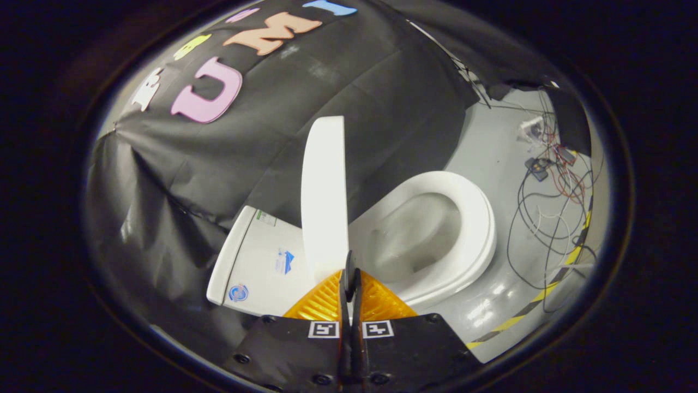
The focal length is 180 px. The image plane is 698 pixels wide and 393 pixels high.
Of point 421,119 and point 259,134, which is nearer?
point 259,134

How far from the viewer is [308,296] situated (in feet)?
0.316

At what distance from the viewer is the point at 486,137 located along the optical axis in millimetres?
522

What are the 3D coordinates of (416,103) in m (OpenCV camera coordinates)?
(0.221, -0.410, 0.519)

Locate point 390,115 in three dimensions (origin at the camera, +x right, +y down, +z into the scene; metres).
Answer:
(0.118, -0.335, 0.522)

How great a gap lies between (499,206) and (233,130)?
842 mm

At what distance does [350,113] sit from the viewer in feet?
1.608

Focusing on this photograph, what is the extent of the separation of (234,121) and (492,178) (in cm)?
84.1

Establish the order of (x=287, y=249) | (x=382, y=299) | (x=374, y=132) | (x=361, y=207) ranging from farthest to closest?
(x=361, y=207) > (x=374, y=132) > (x=287, y=249) > (x=382, y=299)

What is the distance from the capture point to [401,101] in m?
0.504

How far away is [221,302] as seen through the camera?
21.7 cm

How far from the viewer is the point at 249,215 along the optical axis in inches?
17.04

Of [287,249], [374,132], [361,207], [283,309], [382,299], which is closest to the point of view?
[382,299]

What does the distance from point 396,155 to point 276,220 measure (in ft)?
1.526

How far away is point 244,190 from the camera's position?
0.519 metres

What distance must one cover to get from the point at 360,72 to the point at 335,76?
8.6cm

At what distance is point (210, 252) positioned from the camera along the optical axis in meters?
0.434

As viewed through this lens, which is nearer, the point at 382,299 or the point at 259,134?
the point at 382,299

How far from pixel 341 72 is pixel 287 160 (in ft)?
1.236

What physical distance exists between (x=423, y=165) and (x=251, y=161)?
0.616 metres

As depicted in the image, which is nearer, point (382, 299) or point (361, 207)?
point (382, 299)

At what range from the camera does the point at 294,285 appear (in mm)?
358

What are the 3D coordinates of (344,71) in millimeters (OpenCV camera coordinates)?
(-33, -483, 415)
